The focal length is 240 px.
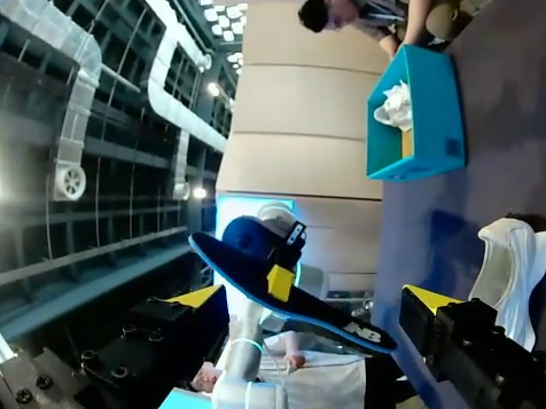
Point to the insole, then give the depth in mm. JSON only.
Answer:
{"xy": [309, 311], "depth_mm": 232}

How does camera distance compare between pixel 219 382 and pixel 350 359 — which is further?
pixel 350 359

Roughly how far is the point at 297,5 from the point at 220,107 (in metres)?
4.96

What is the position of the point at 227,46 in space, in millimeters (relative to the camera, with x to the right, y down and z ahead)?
(-1424, -4268, 5529)

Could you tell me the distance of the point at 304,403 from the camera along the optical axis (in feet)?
2.88

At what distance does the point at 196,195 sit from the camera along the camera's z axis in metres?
6.83

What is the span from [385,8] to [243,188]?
177.0 cm

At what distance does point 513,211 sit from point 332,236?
1916 millimetres

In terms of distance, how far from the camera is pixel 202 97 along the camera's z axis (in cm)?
608.8

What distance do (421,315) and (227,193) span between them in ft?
6.95

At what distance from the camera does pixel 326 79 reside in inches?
89.23

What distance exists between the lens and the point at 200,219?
22.631ft

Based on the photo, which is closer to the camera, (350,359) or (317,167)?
(350,359)

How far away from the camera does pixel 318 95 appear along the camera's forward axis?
2284mm

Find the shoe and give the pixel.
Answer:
(511, 265)

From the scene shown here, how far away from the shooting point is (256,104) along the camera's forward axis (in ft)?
7.74

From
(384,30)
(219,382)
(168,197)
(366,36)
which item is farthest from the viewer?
(168,197)

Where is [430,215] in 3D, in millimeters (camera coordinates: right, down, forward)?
(427, 33, 559)

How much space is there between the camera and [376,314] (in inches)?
36.59
